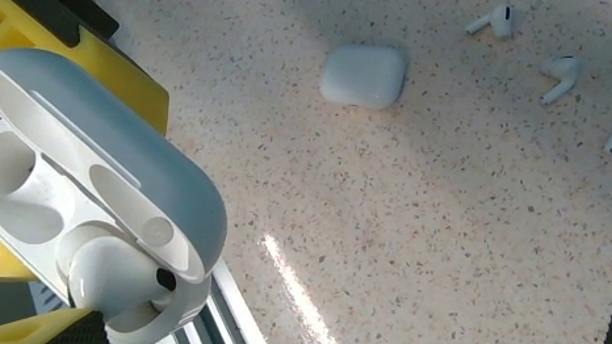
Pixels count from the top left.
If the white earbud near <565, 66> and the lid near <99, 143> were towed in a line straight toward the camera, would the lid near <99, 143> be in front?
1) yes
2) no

1

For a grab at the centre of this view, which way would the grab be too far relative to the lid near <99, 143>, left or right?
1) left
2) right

2

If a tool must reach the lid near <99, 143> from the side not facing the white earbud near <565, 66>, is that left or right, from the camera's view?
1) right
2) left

2

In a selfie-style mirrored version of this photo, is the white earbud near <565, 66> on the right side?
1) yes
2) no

2

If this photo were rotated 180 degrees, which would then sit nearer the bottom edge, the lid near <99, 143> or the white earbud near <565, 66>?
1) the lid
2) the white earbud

2

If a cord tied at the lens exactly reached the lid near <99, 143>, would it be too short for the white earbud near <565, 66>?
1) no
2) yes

2

